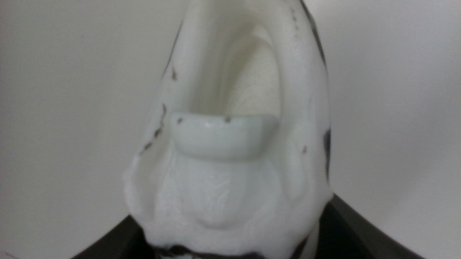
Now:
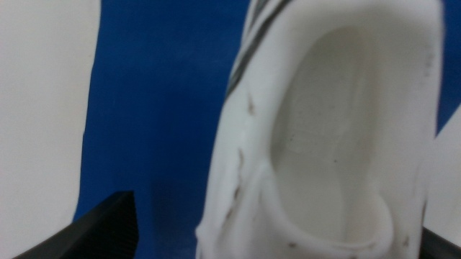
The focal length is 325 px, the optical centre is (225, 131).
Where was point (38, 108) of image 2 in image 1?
[114, 191]
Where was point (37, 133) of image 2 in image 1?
[110, 198]
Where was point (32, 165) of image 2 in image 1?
[102, 207]
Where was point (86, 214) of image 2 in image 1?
on the gripper
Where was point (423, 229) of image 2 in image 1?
on the gripper
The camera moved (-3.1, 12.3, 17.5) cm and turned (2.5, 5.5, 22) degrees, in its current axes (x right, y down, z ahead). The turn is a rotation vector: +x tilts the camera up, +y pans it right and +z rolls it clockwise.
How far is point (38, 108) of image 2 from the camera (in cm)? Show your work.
Same point in image 1: (114, 191)
Lens distortion: small
With the camera's turn undone = (114, 191) rotated by (-2.5, -5.5, -22) degrees = (112, 253)
Disparity in y = 253 - 108 = 145 px
Pixels from centre = 253 - 131 = 122 px
Depth = (focal length * move down - pixels from centre * move ahead) / disparity = (325 * 12.3 - 122 * 17.5) / 145 = (3997.5 - 2135) / 145 = 1862.5 / 145 = 12.8 cm
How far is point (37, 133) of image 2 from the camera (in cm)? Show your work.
Same point in image 1: (110, 198)
Lens distortion: small
With the camera's turn undone = (110, 198) rotated by (-2.5, -5.5, -22) degrees = (111, 262)
Disparity in y = 262 - 133 = 129 px
Pixels from centre = 262 - 131 = 131 px
Depth = (focal length * move down - pixels from centre * move ahead) / disparity = (325 * 12.3 - 131 * 17.5) / 129 = (3997.5 - 2292.5) / 129 = 1705 / 129 = 13.2 cm
